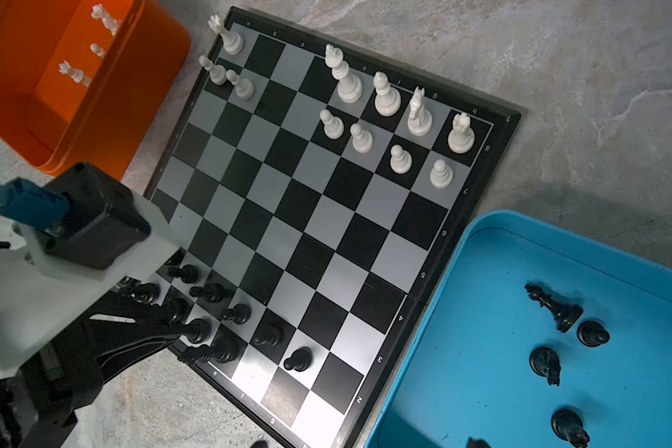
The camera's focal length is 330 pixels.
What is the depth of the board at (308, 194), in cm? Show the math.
True size ≈ 28.2 cm
Opposite edges: (211, 385), (378, 58)
Size in the image = √((378 - 211)² + (385 - 58)²) = 367 px
Depth = focal length · true size / size in the image = 330 · 28.2 / 367 = 25.4 cm
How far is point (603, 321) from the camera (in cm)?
21.7
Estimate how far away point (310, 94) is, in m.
0.277
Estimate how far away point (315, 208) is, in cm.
26.5
